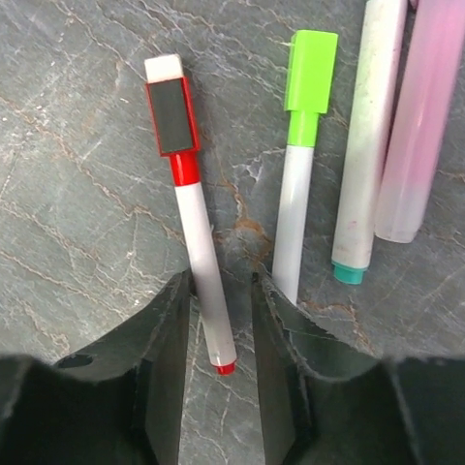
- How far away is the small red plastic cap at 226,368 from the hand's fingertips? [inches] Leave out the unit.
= 1.3
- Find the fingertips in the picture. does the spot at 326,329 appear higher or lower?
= lower
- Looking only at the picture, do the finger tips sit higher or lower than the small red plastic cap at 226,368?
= higher
